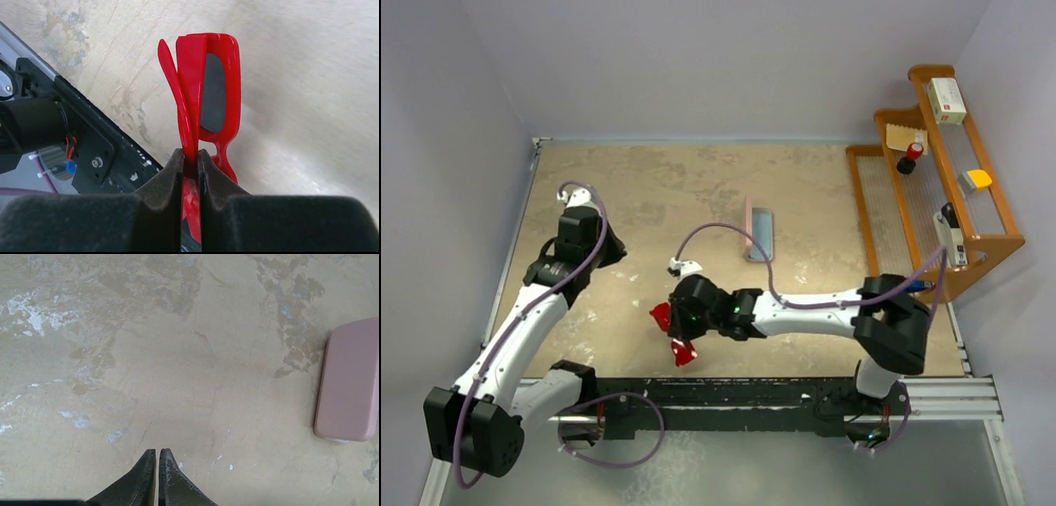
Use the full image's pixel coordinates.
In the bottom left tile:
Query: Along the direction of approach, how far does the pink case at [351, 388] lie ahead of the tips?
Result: ~16.7 centimeters.
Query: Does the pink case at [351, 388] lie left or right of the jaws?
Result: Right.
